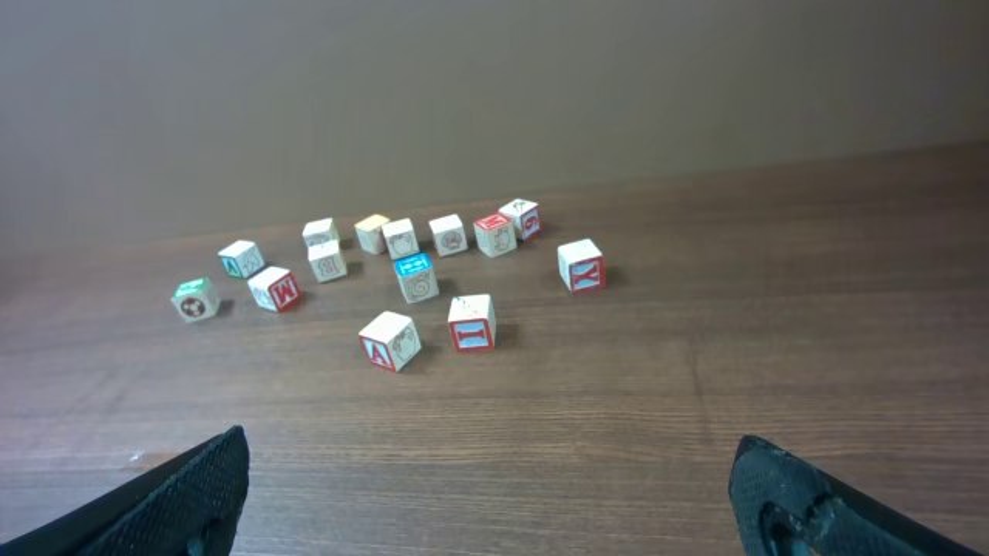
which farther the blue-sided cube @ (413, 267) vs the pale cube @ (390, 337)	The blue-sided cube
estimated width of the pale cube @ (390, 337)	45 mm
